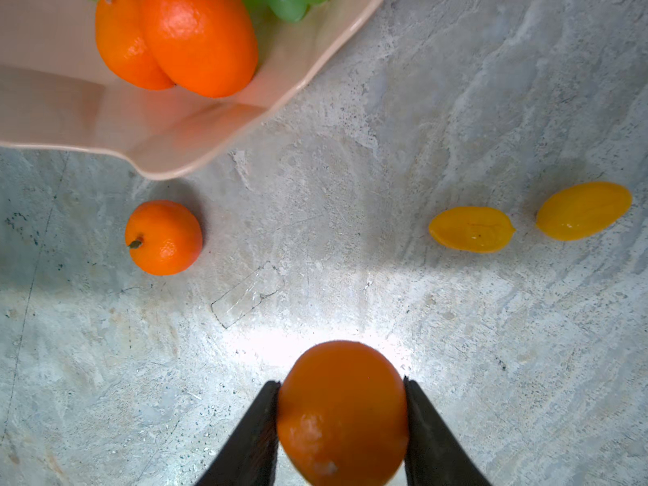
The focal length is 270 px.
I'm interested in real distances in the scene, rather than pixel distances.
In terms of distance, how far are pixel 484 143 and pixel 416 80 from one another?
48mm

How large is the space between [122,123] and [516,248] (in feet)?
0.688

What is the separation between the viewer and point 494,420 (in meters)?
0.158

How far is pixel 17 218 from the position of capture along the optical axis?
216mm

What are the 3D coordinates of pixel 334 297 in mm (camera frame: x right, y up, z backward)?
(8, -31, -169)

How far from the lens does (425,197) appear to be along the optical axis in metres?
0.150

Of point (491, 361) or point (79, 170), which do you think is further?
point (79, 170)

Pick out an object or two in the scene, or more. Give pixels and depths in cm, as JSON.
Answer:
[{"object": "tangerine", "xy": [343, 414], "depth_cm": 7.4}]

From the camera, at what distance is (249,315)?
0.604ft

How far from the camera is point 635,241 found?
13.0cm

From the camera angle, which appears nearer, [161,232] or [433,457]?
[433,457]

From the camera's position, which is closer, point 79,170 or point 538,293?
point 538,293

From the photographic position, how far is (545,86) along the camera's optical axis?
131mm

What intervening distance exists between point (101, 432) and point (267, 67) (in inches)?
10.91

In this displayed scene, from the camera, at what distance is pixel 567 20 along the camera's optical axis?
12.5 centimetres

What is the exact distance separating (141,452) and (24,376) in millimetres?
113

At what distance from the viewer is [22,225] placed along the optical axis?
0.215 meters

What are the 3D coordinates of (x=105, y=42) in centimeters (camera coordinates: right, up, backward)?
(-9.5, 8.2, -12.4)
